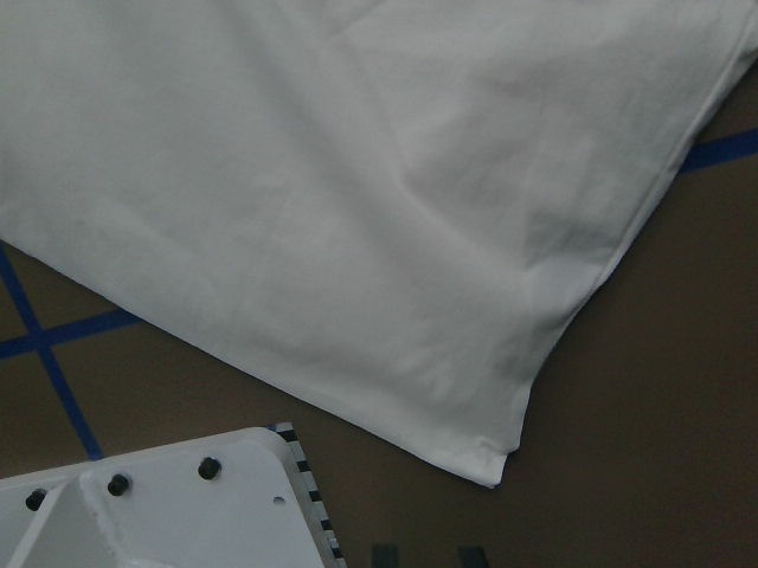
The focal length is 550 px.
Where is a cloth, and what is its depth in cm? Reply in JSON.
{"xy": [370, 200], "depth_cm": 24.5}
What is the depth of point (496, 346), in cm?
24.8
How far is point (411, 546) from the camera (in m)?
0.301
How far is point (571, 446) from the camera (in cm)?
26.8
